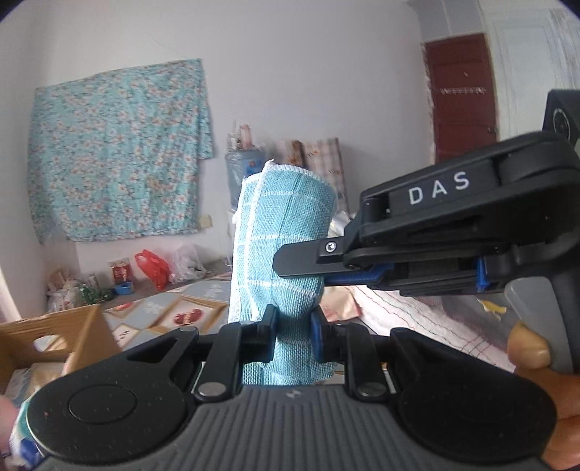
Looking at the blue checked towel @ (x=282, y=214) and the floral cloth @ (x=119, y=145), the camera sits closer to the blue checked towel.
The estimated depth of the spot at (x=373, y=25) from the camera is 1.83 m.
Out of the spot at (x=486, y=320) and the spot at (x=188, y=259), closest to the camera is the spot at (x=486, y=320).
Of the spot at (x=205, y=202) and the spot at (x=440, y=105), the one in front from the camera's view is the spot at (x=205, y=202).
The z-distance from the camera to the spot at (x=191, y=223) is 1.78 m.
